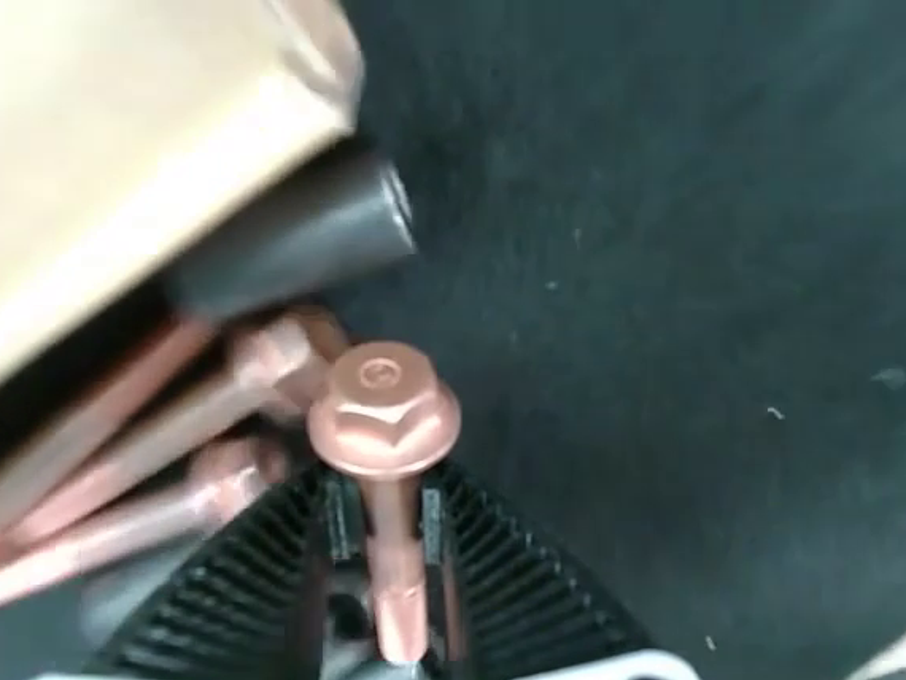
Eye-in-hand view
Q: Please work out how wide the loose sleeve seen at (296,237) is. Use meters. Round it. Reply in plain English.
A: To grasp the loose sleeve seen at (296,237), the gripper must open about 0.02m.
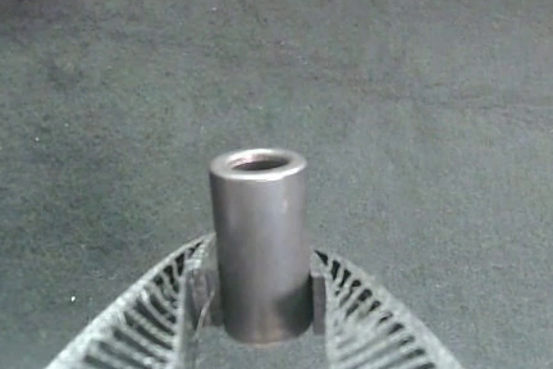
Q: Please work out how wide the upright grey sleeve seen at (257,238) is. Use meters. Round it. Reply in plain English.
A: To grasp the upright grey sleeve seen at (257,238), the gripper must open about 0.02m.
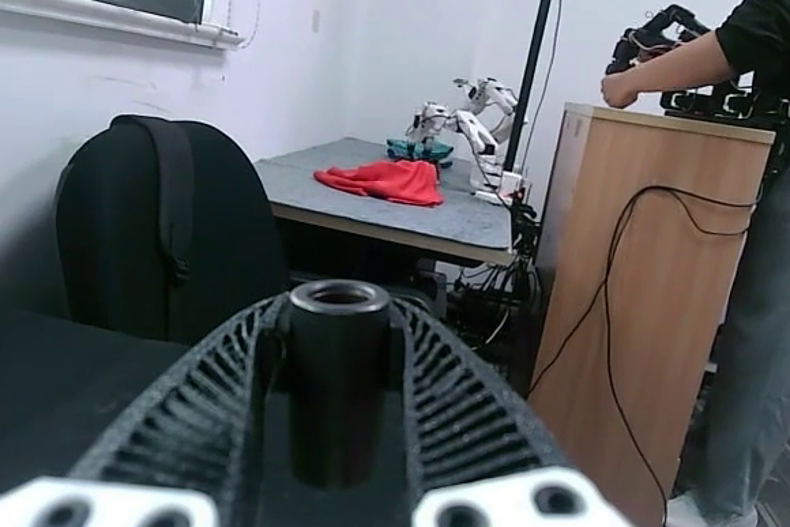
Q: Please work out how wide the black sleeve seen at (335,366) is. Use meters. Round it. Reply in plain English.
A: To grasp the black sleeve seen at (335,366), the gripper must open about 0.02m.
